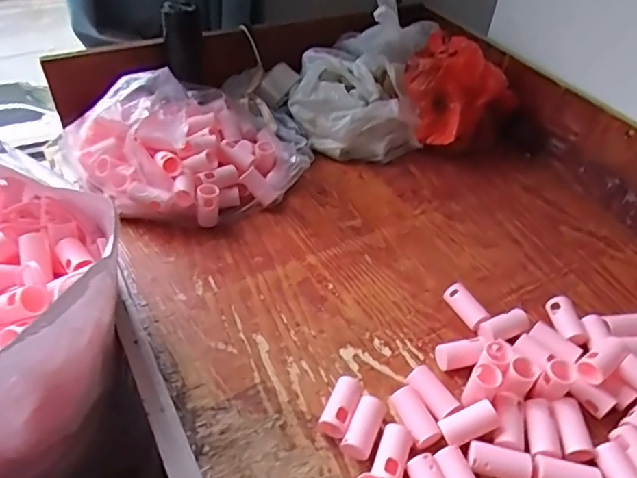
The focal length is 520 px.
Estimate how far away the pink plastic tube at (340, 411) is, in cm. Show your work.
Edges: (353, 377), (328, 435)
Real span ≈ 7.1 cm
Span in pixels = √((353 - 328)² + (435 - 377)²) = 63 px
Distance = focal length × real span / span in pixels = 520 × 7.1 / 63 = 58.6 cm
